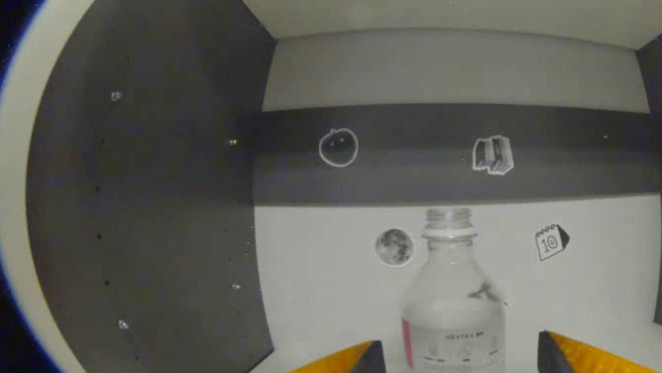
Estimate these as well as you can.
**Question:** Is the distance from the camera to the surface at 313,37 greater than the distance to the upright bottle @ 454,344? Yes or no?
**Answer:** Yes.

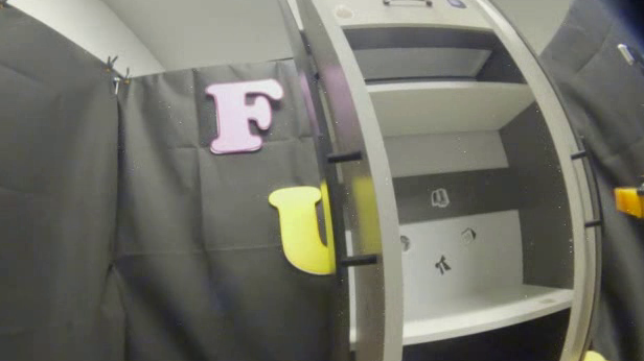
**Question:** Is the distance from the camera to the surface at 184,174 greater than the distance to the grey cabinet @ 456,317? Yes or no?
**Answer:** Yes.

